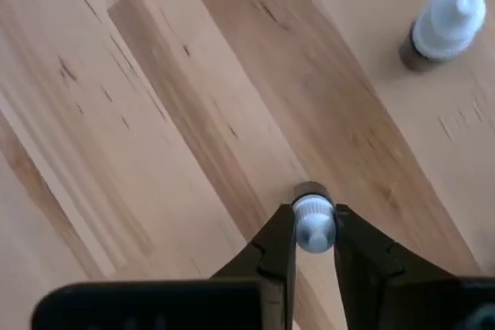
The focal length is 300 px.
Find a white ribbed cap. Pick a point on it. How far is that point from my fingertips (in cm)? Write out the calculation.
Where the fingertips would meet: at (315, 216), depth ≈ 10.9 cm
White ribbed cap: at (448, 24), depth ≈ 8.3 cm
Forward = object depth − fingertip depth = 8.3 − 10.9 = -2.6 cm
Right of the fingertips ≈ 3.5 cm
Down from the fingertips ≈ -5.8 cm
Straight-line distance = √(forward² + right² + down²) = √((-2.6)² + 3.5² + (-5.8)²) = 7.3 cm
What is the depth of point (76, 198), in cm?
16.5
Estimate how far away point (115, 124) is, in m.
0.153
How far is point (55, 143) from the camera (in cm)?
16.3
